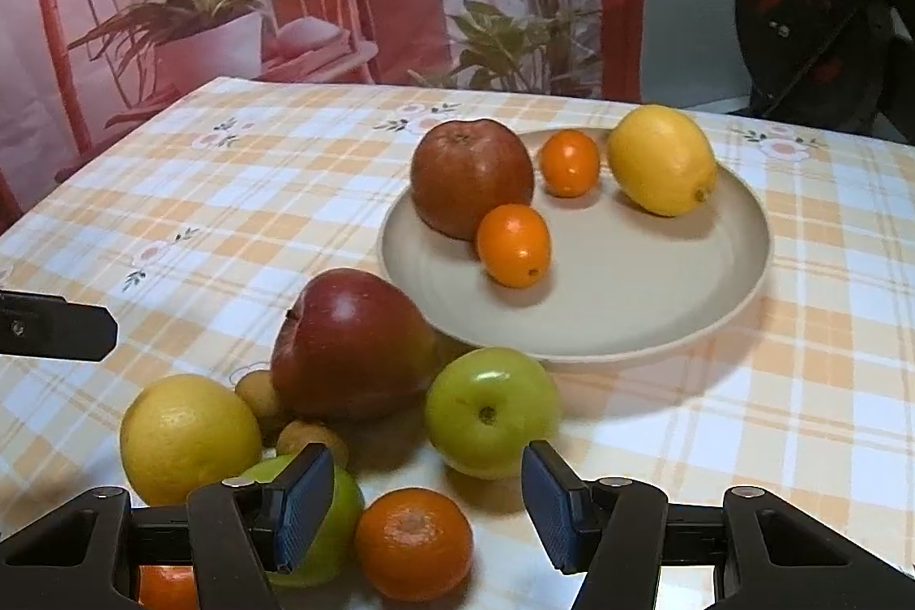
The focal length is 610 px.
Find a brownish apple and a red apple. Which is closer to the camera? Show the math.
Brownish apple: at (472, 177), depth: about 29.1 cm
Red apple: at (351, 347), depth: about 20.9 cm
Depths: 20.9 < 29.1
Answer: red apple
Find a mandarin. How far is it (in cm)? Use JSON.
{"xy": [413, 545], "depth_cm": 17.4}
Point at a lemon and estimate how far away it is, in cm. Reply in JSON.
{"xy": [663, 160], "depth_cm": 28.4}
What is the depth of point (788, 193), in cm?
32.0
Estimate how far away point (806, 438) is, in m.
0.201
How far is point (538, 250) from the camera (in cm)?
27.2
